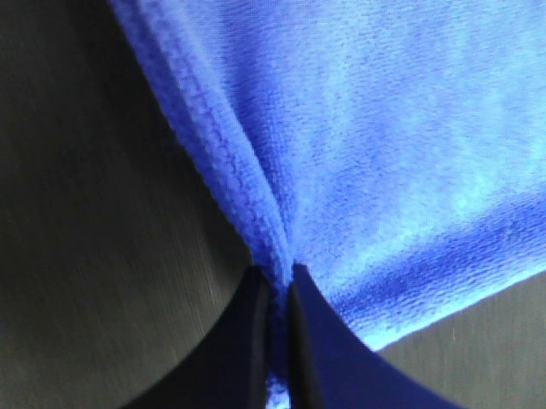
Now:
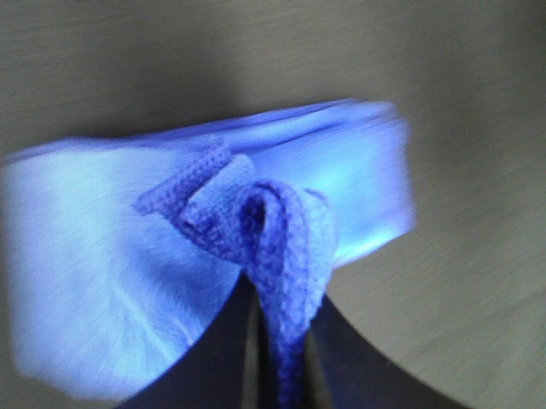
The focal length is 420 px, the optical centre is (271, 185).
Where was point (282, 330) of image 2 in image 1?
moved
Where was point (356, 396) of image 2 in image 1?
on the gripper
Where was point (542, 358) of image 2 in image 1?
out of view
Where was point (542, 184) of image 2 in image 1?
out of view
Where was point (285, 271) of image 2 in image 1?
moved
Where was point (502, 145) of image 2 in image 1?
out of view
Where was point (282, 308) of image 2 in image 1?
moved
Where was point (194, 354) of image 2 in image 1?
on the gripper
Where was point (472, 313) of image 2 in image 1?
out of view
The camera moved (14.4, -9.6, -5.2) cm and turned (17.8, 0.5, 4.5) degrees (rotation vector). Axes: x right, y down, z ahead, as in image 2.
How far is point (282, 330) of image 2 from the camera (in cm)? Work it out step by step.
In image 1: it moved, so can't triangulate
Depth ≈ 8.4 cm
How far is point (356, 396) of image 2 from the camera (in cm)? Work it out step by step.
In image 1: it moves with the camera, so can't triangulate
Depth ≈ 6.1 cm
